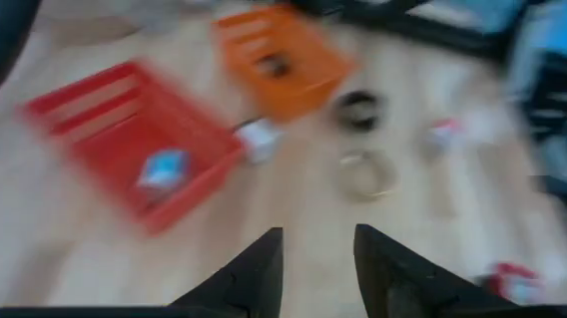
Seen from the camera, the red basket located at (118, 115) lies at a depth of 328 mm.
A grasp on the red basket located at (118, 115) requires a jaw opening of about 109 mm.
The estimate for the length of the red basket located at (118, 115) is 154 mm.
